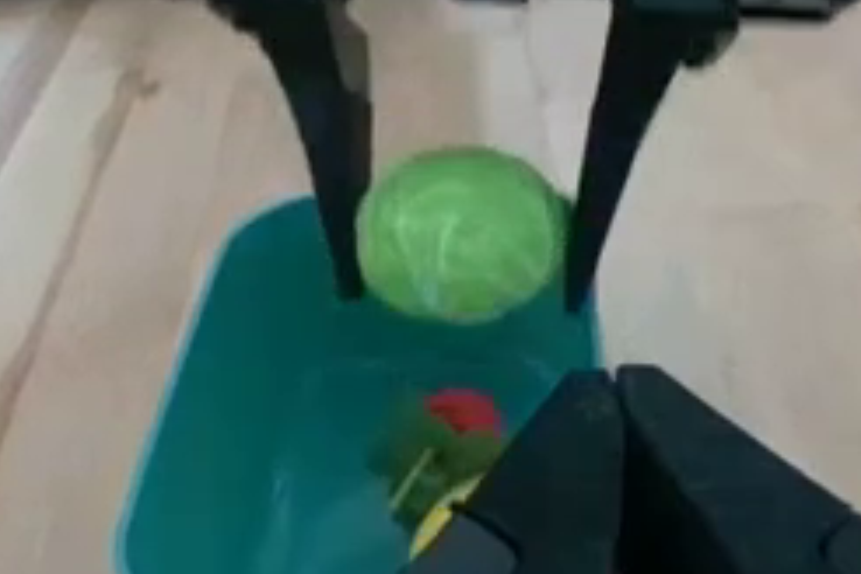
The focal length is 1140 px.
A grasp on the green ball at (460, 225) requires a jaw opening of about 2 in.
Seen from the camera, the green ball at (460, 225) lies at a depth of 10 in.
